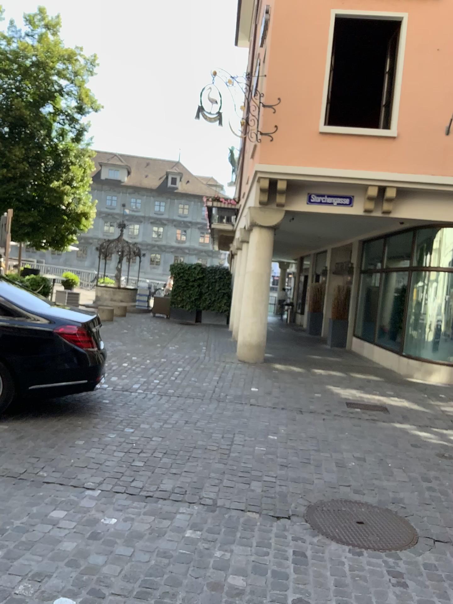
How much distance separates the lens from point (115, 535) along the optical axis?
289cm

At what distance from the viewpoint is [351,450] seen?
4.69 m

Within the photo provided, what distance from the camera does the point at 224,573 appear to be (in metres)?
2.61

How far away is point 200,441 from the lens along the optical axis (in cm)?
466

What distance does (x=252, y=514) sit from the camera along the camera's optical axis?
3.32 metres

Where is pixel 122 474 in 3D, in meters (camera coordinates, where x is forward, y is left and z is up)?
(3.79, 0.78, -1.30)

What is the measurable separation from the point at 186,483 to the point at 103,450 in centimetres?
91

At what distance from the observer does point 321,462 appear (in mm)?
4363

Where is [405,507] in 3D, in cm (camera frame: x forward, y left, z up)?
(367, -129, -150)

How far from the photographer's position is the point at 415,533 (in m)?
3.28

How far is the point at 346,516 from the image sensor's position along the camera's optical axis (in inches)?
136

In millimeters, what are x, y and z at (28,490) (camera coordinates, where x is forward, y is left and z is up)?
(3395, 1334, -1276)

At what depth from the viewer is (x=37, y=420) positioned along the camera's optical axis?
4.90 metres

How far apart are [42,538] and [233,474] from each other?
1.58 metres
